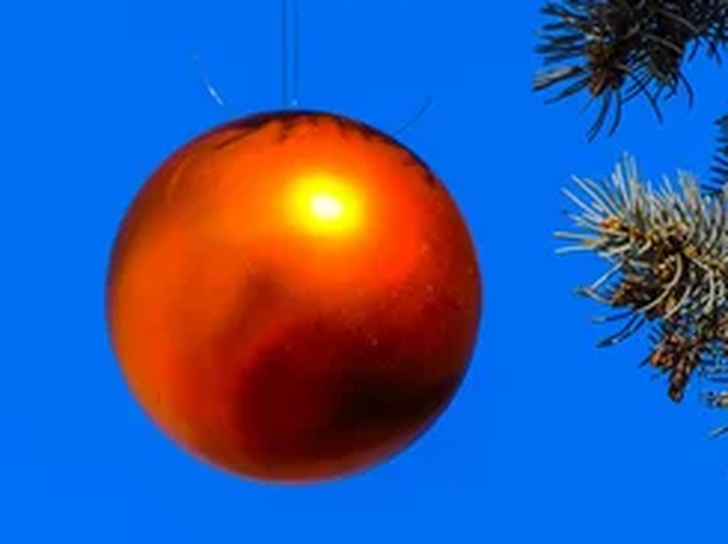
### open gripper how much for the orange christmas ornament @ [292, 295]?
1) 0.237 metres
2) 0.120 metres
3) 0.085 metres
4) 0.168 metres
2)

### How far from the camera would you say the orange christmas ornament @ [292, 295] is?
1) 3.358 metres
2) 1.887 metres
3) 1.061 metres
3)

